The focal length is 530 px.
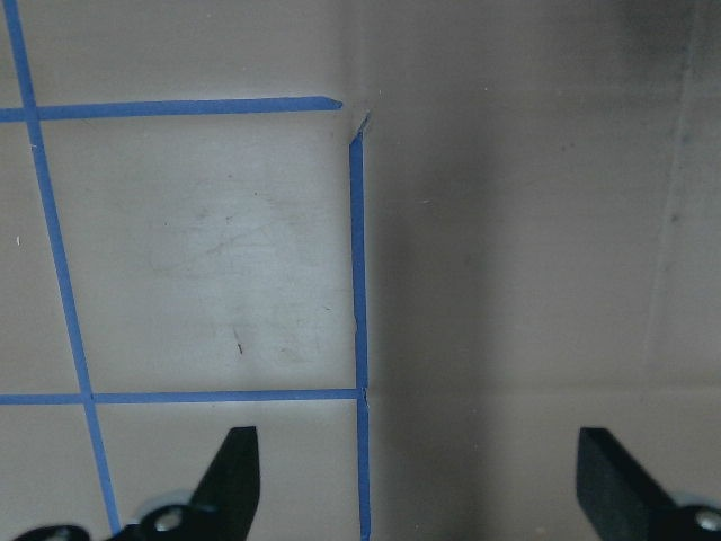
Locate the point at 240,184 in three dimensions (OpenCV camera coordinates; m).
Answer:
(-0.098, -0.065, 0.399)

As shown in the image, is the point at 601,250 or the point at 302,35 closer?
the point at 302,35

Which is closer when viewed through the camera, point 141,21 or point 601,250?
point 141,21

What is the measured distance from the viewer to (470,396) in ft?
1.488

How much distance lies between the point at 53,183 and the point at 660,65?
45.4 cm

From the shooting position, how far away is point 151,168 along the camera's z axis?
15.60 inches

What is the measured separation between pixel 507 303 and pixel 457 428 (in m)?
0.123

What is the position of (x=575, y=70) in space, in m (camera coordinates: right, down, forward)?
(0.145, -0.141, 0.373)

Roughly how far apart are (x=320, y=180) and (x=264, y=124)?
5.7 centimetres

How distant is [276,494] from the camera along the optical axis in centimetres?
48.6

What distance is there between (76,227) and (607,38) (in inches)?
16.45

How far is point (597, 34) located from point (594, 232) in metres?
0.143

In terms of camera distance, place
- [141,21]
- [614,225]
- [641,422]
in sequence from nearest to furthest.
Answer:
[141,21], [614,225], [641,422]

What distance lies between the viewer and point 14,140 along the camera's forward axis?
390 millimetres

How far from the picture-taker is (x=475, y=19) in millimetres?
363

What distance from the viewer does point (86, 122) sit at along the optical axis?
1.267 ft

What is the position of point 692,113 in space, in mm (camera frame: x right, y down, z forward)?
(234, -113, 380)

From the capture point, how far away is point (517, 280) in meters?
0.421

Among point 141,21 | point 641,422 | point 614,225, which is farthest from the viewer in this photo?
point 641,422

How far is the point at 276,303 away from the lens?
0.429 meters

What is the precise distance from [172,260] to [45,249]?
10.1cm

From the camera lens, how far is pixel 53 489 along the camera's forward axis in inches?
19.23
